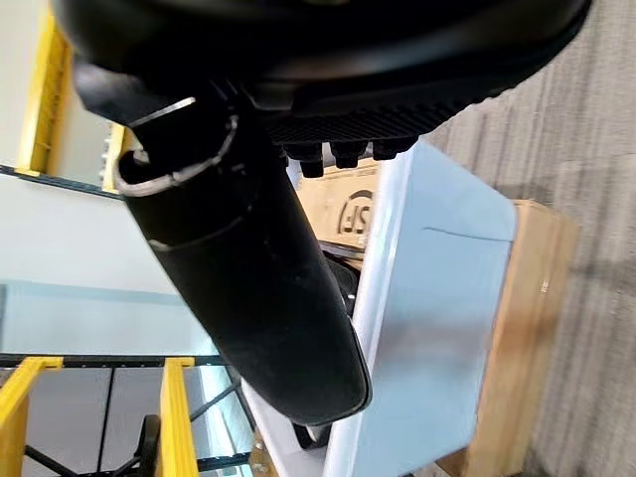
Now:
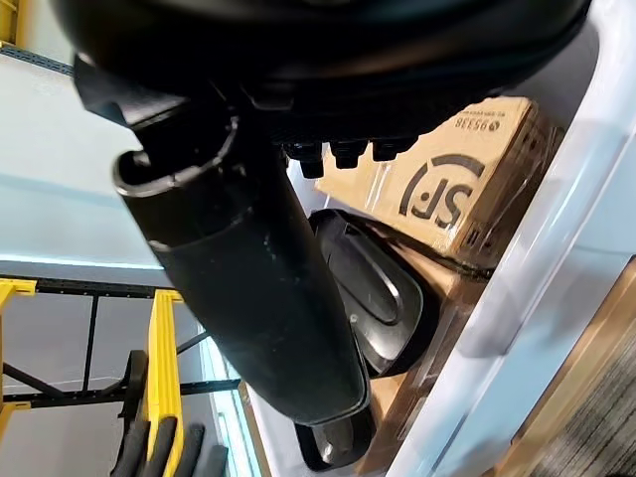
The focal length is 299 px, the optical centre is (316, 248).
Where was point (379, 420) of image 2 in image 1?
hidden
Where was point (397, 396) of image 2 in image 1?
hidden
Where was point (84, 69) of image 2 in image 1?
on the gripper
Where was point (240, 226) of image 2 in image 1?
on the gripper
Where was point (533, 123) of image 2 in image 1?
hidden
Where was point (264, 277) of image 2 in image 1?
on the gripper
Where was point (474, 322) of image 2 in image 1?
[363, 268]
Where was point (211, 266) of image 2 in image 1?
on the gripper
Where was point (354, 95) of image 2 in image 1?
on the gripper
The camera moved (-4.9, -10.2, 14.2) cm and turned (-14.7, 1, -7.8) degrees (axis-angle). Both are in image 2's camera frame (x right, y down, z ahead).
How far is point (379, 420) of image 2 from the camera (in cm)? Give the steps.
In image 1: hidden, so can't triangulate
Estimated depth ≈ 34.0 cm
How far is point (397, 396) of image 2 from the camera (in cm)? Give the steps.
In image 1: hidden, so can't triangulate
Estimated depth ≈ 32.3 cm
